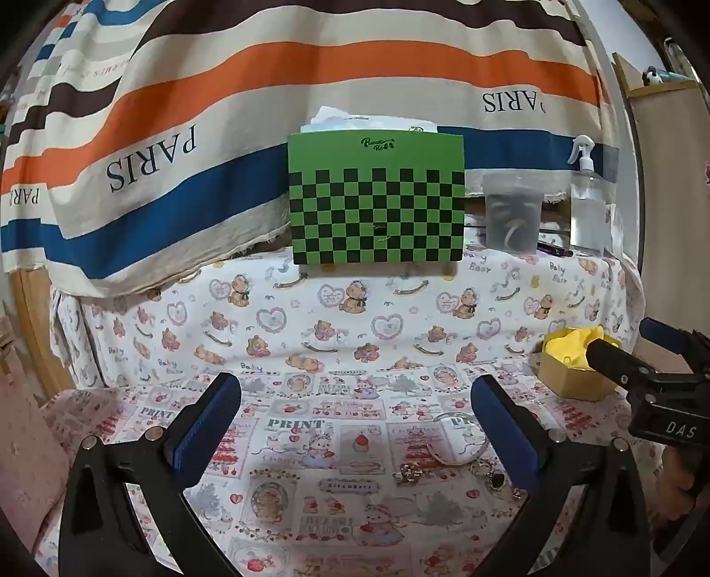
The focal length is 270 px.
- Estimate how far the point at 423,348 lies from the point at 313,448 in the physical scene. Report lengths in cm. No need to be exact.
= 18
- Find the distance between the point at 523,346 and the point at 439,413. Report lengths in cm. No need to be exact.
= 18
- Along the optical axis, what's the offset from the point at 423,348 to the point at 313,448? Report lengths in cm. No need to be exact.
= -12
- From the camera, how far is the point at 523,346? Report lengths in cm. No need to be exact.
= 33
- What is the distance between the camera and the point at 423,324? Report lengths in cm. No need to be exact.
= 31
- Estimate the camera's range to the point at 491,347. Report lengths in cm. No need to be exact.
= 32
